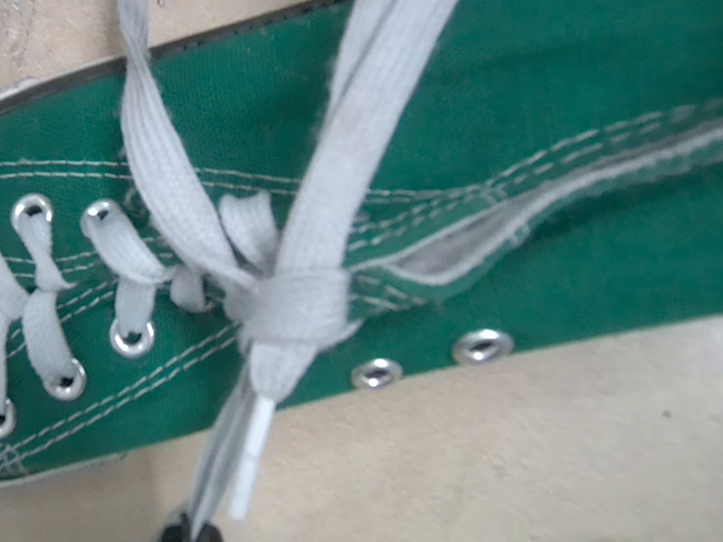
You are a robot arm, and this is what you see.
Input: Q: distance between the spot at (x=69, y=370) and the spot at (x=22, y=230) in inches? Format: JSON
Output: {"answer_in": 1.2}
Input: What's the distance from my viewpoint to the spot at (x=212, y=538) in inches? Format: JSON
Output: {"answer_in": 3.3}
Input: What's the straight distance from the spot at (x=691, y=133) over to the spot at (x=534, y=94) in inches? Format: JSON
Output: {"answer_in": 0.8}
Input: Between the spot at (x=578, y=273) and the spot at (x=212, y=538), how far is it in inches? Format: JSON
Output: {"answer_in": 2.7}
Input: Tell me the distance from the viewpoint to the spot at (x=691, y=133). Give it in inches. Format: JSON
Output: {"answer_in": 3.6}
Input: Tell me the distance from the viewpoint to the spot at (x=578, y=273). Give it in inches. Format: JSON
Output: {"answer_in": 3.6}
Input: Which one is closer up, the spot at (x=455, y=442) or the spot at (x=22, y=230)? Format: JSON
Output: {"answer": "spot at (x=22, y=230)"}
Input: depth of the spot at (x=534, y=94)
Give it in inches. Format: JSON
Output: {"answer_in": 3.6}
